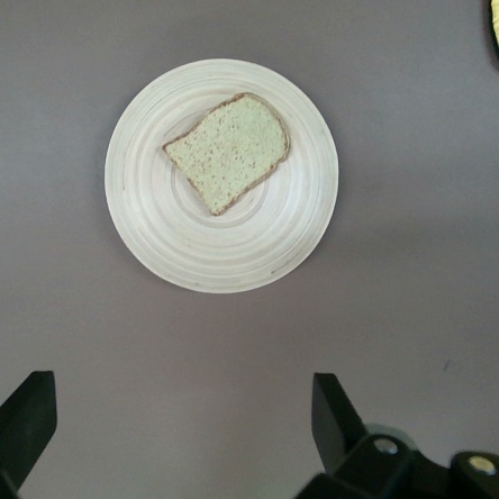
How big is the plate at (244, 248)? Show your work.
Actual size ≈ 30.6 cm
Edge pixels: (221, 60), (221, 292)
Size in the image = 292 − 60 = 232 px
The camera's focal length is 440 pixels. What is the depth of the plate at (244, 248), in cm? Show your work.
Depth = focal length × actual size / size in the image = 440 × 30.6 / 232 = 58.0 cm
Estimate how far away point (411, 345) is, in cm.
64.1
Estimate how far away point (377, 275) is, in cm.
62.5
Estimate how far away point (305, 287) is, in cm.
63.1
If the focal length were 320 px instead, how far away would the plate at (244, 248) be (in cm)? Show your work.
Depth = focal length × actual size / size in the image = 320 × 30.6 / 232 = 42.2 cm
